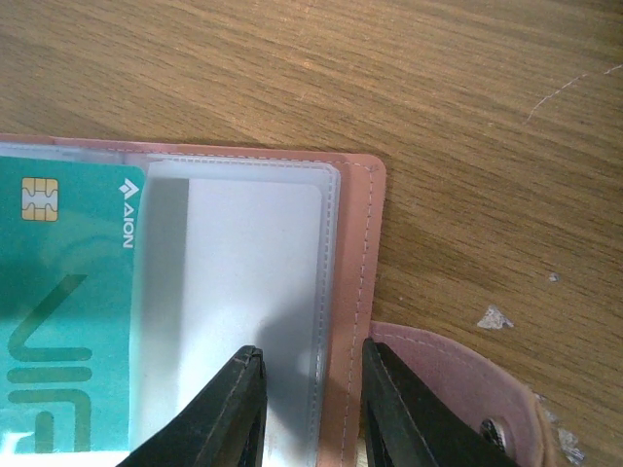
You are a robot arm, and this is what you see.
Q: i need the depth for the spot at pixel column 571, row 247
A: 3.4 in
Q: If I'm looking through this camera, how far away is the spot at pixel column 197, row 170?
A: 3.9 in
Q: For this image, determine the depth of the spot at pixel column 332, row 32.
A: 3.9 in
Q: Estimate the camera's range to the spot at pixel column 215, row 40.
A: 4.2 in
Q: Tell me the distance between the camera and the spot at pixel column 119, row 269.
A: 4.0 in
